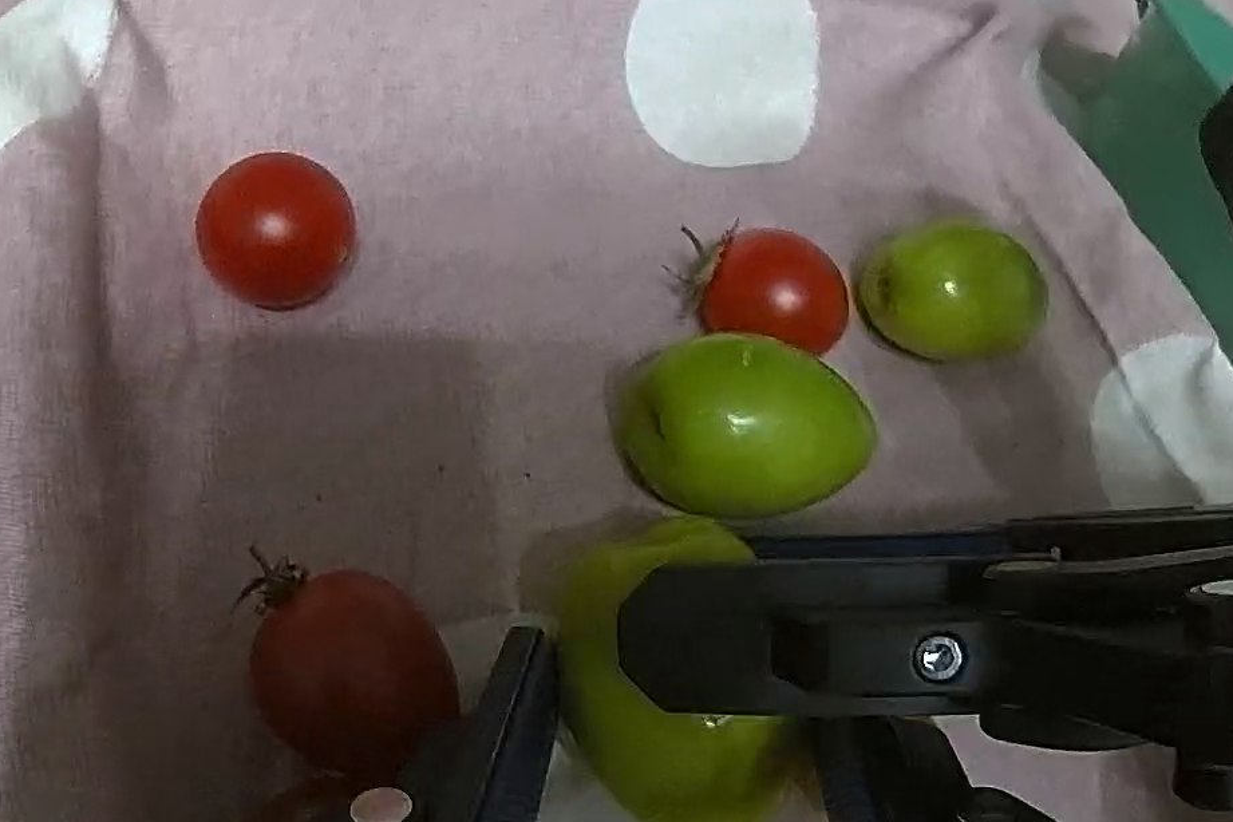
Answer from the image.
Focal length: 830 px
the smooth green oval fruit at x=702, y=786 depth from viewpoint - 11 cm
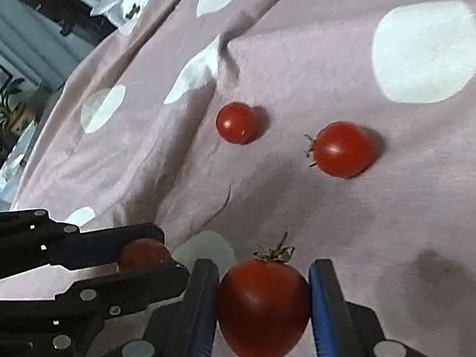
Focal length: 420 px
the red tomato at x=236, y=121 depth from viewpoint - 27 cm
